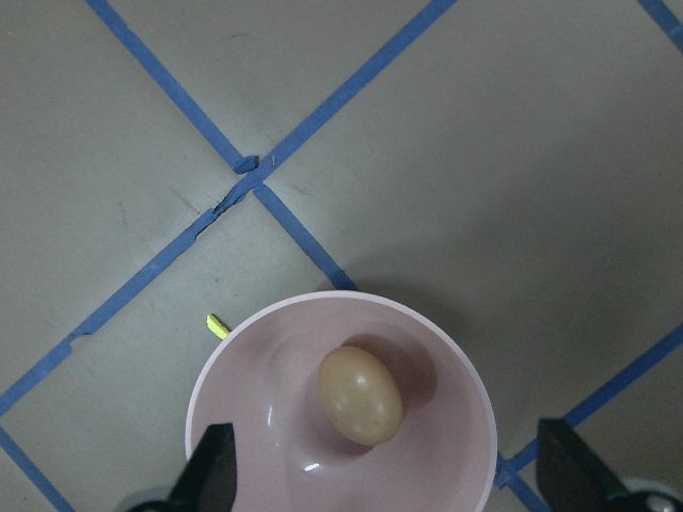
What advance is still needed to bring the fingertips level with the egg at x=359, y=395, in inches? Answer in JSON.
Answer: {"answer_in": 3.6}
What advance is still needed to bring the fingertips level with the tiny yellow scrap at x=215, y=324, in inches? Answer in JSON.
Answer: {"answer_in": 5.1}
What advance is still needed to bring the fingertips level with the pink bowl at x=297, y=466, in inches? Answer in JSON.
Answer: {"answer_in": 4.5}
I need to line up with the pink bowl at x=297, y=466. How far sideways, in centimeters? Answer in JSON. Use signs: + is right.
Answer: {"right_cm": -4.0}
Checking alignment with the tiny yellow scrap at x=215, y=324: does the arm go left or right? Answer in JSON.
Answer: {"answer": "left"}
